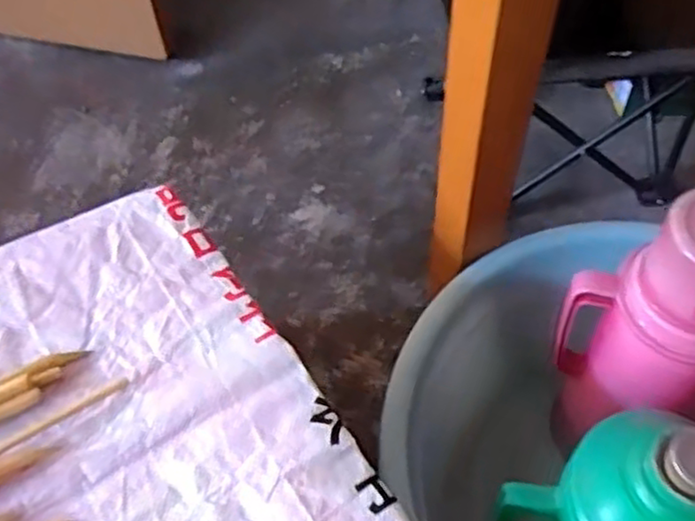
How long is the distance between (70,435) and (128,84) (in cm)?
74.4

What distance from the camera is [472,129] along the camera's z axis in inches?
21.58

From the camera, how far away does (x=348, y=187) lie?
3.291 feet

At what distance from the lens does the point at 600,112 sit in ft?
3.573

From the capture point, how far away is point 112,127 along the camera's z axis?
1.087 m

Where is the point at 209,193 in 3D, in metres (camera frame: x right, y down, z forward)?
(-0.179, -0.090, 0.994)

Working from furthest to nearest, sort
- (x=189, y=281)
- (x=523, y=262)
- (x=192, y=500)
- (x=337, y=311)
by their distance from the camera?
(x=337, y=311)
(x=523, y=262)
(x=189, y=281)
(x=192, y=500)

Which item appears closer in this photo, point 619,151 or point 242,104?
point 619,151

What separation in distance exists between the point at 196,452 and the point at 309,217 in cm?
53.4

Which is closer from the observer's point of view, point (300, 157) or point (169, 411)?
point (169, 411)

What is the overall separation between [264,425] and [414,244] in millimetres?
502

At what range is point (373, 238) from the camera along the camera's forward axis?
3.095ft

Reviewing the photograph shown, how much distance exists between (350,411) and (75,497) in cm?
36.5

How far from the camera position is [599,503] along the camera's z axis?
44.1 cm

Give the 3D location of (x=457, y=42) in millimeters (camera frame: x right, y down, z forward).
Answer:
(84, -162, 521)

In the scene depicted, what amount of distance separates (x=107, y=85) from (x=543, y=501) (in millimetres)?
897

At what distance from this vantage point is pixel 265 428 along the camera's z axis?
475 millimetres

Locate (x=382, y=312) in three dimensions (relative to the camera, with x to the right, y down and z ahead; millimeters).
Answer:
(47, 65, 878)

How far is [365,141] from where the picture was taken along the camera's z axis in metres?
1.055

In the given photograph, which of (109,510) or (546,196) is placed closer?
(109,510)

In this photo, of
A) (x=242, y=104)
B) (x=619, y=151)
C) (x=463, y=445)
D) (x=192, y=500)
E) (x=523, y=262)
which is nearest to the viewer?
(x=192, y=500)

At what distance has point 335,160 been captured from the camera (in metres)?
1.029

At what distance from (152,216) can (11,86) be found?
625 millimetres
